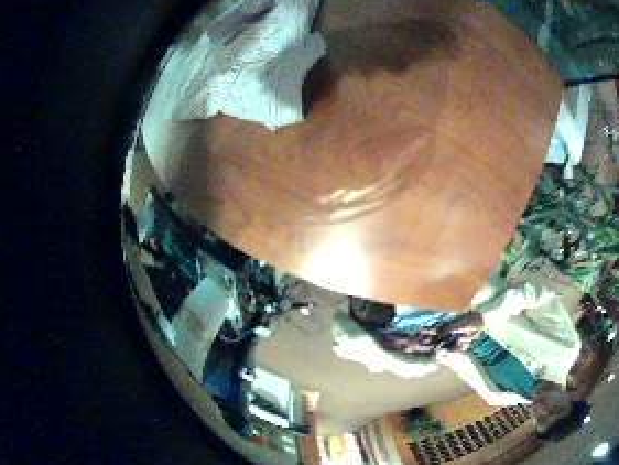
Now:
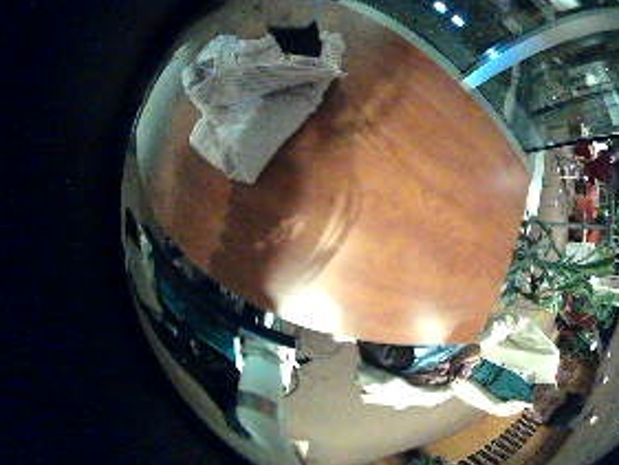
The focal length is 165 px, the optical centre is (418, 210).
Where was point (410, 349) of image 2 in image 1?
[390, 304]
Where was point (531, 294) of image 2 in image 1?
[563, 261]
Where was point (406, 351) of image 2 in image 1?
[384, 306]
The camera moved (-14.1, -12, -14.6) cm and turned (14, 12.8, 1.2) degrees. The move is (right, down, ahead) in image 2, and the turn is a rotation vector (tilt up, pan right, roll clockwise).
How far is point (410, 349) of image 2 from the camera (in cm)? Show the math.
Same point in image 1: (390, 304)
Lens distortion: too large to triangulate
Depth ≈ 49.4 cm
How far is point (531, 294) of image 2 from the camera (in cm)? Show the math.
Same point in image 1: (563, 261)
Lens distortion: too large to triangulate
Depth ≈ 83.6 cm
